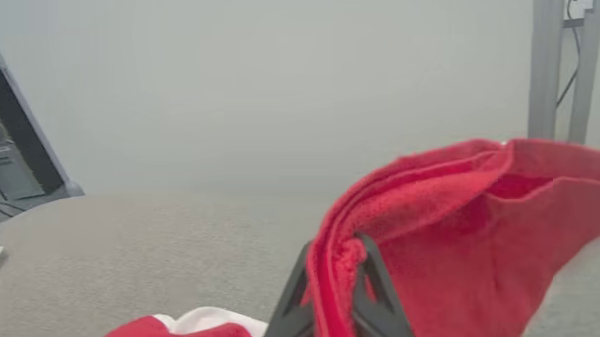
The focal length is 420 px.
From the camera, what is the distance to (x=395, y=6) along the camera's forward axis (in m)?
0.556

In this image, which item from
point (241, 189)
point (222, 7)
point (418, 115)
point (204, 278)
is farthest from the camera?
point (241, 189)

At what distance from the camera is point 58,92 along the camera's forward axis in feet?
2.940

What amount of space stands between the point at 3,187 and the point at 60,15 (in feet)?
4.028

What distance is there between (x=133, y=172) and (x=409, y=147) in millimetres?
597

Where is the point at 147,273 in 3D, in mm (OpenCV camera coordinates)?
(-126, 88, 355)

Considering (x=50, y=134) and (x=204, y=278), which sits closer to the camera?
(x=204, y=278)

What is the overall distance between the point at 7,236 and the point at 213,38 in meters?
0.395

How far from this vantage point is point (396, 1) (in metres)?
0.553

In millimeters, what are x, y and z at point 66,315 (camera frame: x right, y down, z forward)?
(-179, 113, 327)

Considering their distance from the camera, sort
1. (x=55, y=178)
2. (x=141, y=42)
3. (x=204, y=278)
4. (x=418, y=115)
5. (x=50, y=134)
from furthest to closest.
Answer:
(x=55, y=178) > (x=50, y=134) > (x=141, y=42) > (x=418, y=115) > (x=204, y=278)

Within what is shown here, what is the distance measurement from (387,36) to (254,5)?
20.0 centimetres

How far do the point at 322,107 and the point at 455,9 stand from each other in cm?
23.3

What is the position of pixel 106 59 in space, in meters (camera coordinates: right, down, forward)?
(-0.344, -0.193, 0.804)

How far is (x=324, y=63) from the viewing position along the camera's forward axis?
0.634 meters

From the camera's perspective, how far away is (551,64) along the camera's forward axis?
1.679 ft

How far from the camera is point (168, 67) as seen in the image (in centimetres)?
75.6

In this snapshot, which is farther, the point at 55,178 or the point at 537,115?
the point at 55,178

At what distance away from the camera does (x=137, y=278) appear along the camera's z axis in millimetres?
353

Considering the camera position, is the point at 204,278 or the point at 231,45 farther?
the point at 231,45

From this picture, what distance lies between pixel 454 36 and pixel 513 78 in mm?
93

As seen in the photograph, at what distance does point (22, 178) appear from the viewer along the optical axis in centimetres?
167.4

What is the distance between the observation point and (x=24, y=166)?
1.648m
